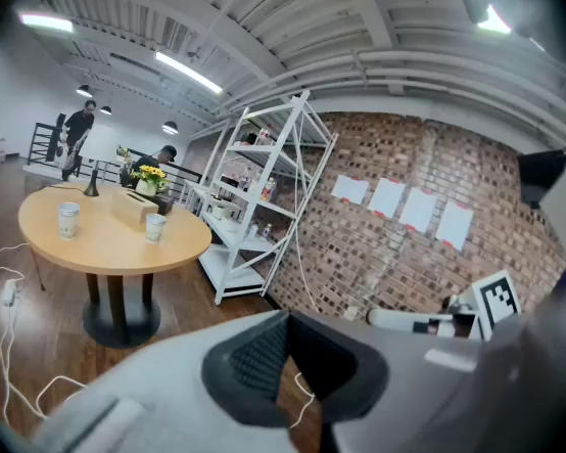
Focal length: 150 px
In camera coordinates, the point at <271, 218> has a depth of 1.8m.
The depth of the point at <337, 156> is 1.4m.
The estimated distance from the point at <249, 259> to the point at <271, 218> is 0.6m.
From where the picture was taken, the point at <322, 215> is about 1.4m away.
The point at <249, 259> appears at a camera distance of 1.9m.
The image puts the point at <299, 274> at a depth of 1.4m.
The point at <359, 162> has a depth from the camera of 1.2m.
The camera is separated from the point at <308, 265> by 1.4m.
